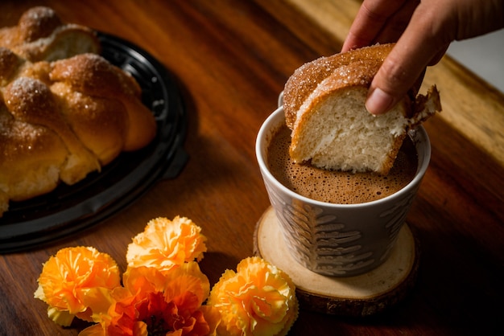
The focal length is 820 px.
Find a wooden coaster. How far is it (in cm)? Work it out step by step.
Location: (342, 288)
Opposite edges: (255, 253), (410, 288)
Apparent size = √((410 − 255)² + (288 − 253)²) = 159 px
True size ≈ 9.0 cm
Depth = focal length × true size / apparent size = 820 × 9.0 / 159 = 46.4 cm
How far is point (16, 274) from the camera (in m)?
0.490
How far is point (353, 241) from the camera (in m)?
0.441
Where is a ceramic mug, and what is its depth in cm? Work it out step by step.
Location: (339, 222)
Opposite edges: (270, 199), (400, 228)
Apparent size = √((400 − 270)² + (228 − 199)²) = 133 px
True size ≈ 7.1 cm
Depth = focal length × true size / apparent size = 820 × 7.1 / 133 = 43.8 cm
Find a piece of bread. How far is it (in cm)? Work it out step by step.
Location: (346, 113)
Opposite edges: (283, 107), (439, 110)
Apparent size = √((439 − 283)² + (110 − 107)²) = 156 px
True size ≈ 8.1 cm
Depth = focal length × true size / apparent size = 820 × 8.1 / 156 = 42.6 cm
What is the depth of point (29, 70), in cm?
54.3
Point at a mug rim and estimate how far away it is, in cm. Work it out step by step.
Location: (318, 202)
Opposite edges: (255, 154), (423, 177)
Apparent size = √((423 − 255)² + (177 − 154)²) = 170 px
True size ≈ 9.1 cm
Depth = focal length × true size / apparent size = 820 × 9.1 / 170 = 43.9 cm
